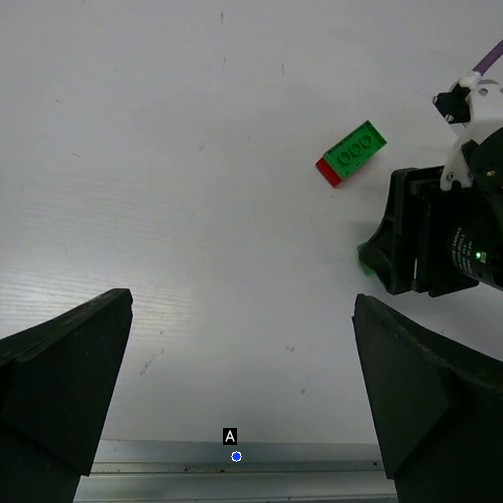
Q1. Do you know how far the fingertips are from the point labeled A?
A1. 26.0 cm

